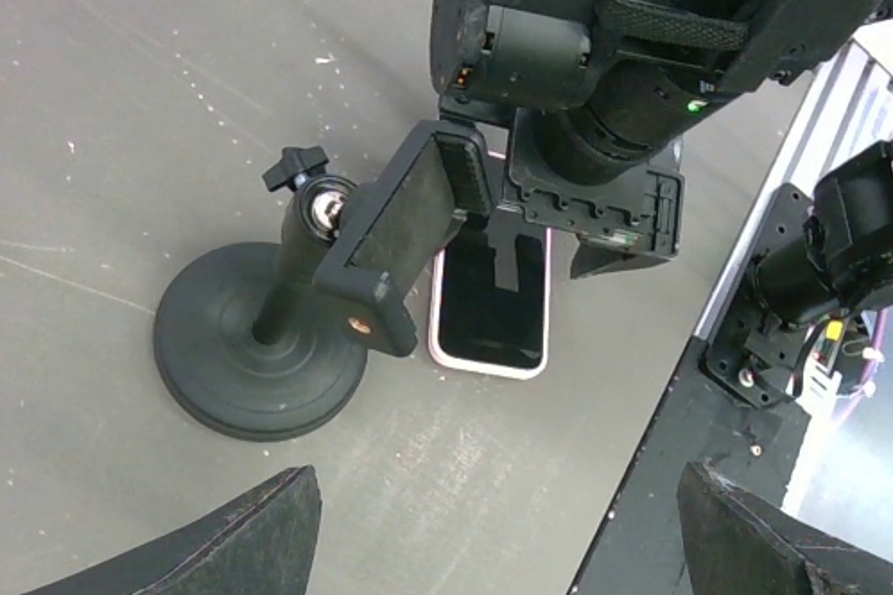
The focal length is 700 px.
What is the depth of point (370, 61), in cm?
46.1
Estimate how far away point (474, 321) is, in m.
0.430
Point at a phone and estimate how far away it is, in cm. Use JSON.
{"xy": [492, 275], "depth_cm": 44.5}
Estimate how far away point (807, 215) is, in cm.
56.8
